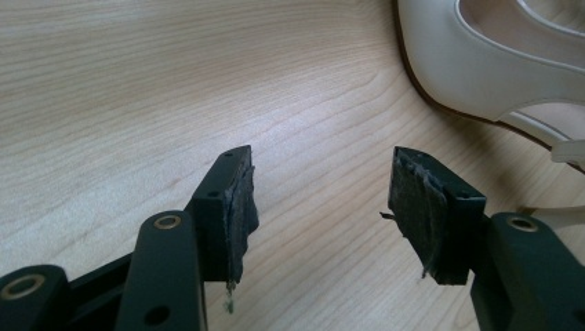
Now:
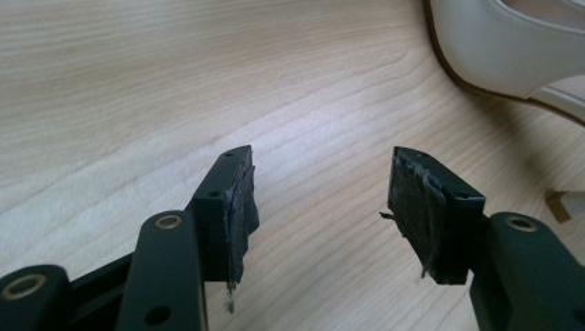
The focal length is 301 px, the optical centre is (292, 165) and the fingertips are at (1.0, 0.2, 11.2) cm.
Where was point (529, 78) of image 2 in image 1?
[498, 102]
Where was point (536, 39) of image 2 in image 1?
[503, 65]
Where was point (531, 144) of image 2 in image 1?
[503, 160]
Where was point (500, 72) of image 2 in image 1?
[470, 95]
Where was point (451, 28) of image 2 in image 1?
[421, 48]
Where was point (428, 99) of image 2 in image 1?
[400, 121]
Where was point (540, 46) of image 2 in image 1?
[507, 72]
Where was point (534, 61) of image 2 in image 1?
[502, 86]
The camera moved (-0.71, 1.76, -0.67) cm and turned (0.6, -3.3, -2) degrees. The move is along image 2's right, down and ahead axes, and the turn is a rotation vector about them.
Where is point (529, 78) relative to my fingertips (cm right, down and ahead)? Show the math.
Match in image 1: (498, 102)
Lens distortion: small
Corrected for the turn = (498, 102) rotated by (-0.6, 3.3, 2) degrees = (526, 110)
Disparity in y = 110 - 78 = 32 px
Pixels from centre = 110 - 165 = -55 px
Depth = (focal length · move down - pixels from centre · move ahead) / disparity = (301 · 1.76 - (-55) · (-0.67)) / 32 = (529.76 - 36.85) / 32 = 492.91 / 32 = 15.4 cm
Right of the camera ≈ 12.3 cm
Down from the camera ≈ -4.5 cm
From the fingertips = (right, down, depth) - fingertips = (12.3, -4.5, 15.4) - (1.0, 0.2, 11.2) = (11.3, -4.7, 4.2) cm
Would closing now pinch that exact spot? no
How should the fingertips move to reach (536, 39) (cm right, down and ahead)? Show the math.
Match in image 1: (503, 65)
Lens distortion: small
Corrected for the turn = (503, 65) rotated by (-0.6, 3.3, 2) degrees = (533, 72)
Disparity in y = 72 - 39 = 33 px
Pixels from centre = 72 - 165 = -93 px
Depth = (focal length · move down - pixels from centre · move ahead) / disparity = (301 · 1.76 - (-93) · (-0.67)) / 33 = (529.76 - 62.31) / 33 = 467.45 / 33 = 14.2 cm
Right of the camera = (x - centre x) · depth / focal length = (536 - 292) · 14.2 / 301 = 11.5 cm
Down from the camera = (y - centre y) · depth / focal length = (39 - 165) · 14.2 / 301 = -5.9 cm
From the fingertips = (right, down, depth) - fingertips = (11.5, -5.9, 14.2) - (1.0, 0.2, 11.2) = (10.5, -6.1, 3.0) cm
Would closing now pinch that exact spot? no
